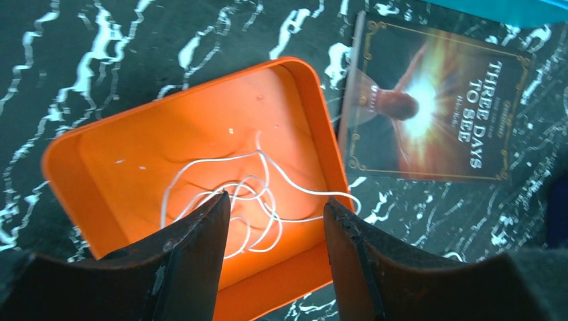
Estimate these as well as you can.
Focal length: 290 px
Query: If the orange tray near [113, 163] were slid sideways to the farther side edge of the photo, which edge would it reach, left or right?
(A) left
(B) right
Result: (B)
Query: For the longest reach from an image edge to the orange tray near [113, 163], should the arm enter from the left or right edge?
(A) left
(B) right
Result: (B)
